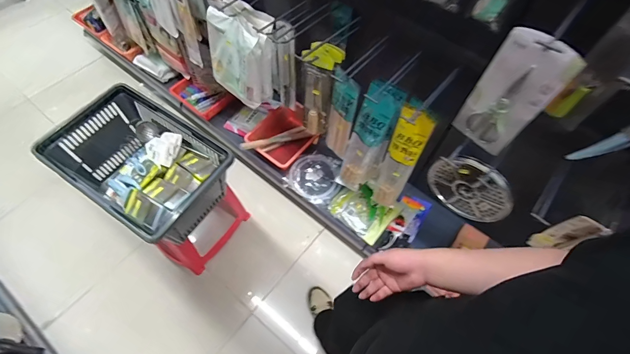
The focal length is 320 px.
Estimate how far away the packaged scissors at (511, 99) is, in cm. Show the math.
Edge pixels: (554, 39), (475, 143)
Physical size across the view ≈ 25.5 cm
Size in pixels = √((554 − 475)² + (143 − 39)²) = 131 px
Distance = focal length × physical size / size in pixels = 320 × 25.5 / 131 = 62.3 cm
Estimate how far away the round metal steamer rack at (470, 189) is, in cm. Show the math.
Edge pixels: (434, 162), (510, 213)
Physical size across the view ≈ 25.2 cm
Size in pixels = √((510 − 434)² + (213 − 162)²) = 92 px
Distance = focal length × physical size / size in pixels = 320 × 25.2 / 92 = 87.7 cm
